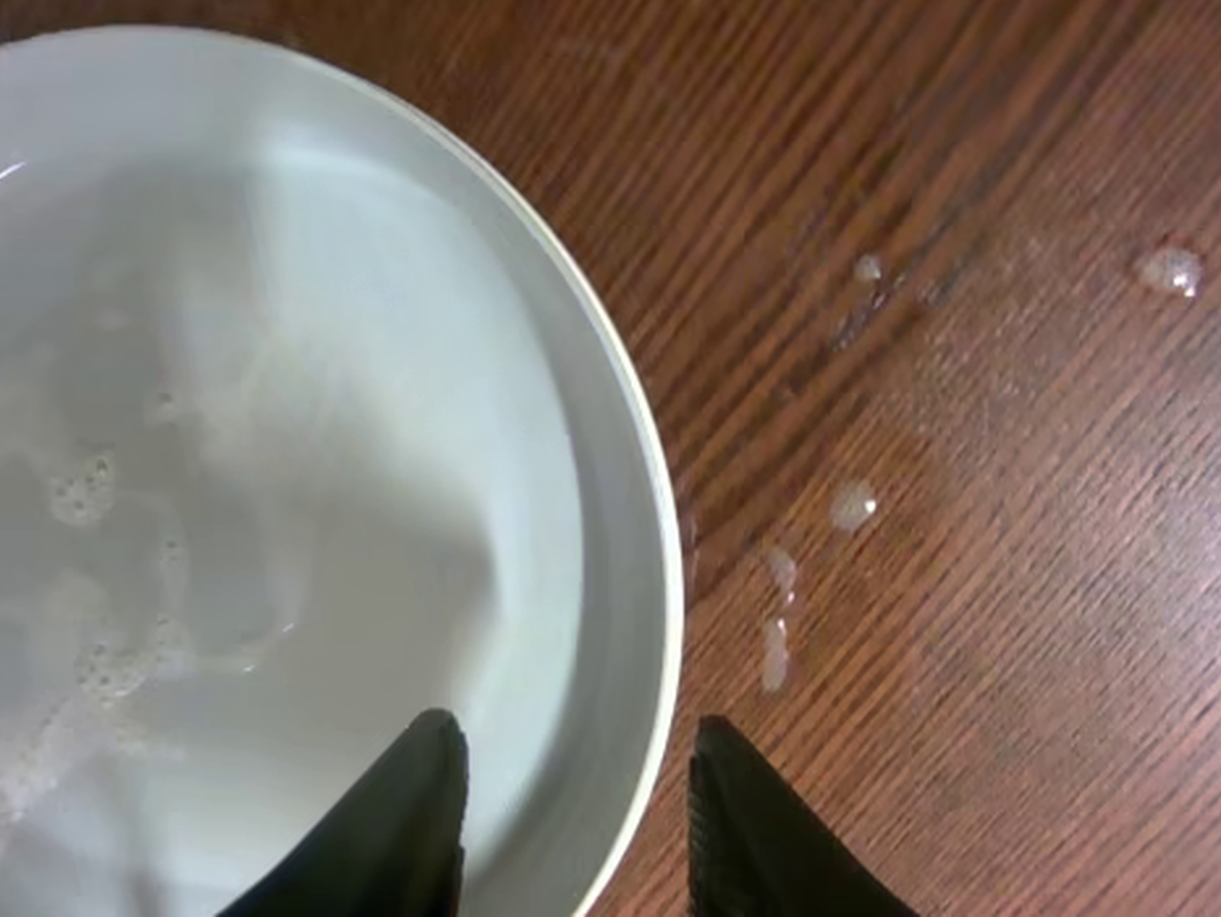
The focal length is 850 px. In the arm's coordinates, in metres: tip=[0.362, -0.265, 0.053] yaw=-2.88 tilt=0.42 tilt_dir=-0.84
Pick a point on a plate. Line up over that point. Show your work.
Plate: pixel (132, 499)
Where the gripper would land: (624, 641)
Offset right in the picture ≈ -0.094 m
Offset up in the picture ≈ 0.020 m
Picture right, in the arm's axes = (cos(yaw), sin(yaw)) = (cos(-2.88), sin(-2.88)) = (-0.966, -0.259)
Picture up, in the arm's axes = (-sin(yaw), cos(yaw)) = (0.259, -0.966)
Move = offset right * picture right + offset up * picture up = -0.094 * (-0.966, -0.259) + 0.020 * (0.259, -0.966) = (0.096, 0.005) m
Target = tip + move = (0.362, -0.265) + (0.096, 0.005) = (0.458, -0.260) m
Distance to move = sqrt(0.096^2 + 0.005^2) = 0.096 m
Lined up to begin with (within 0.02 m)? 0.096 >= 0.02, so no
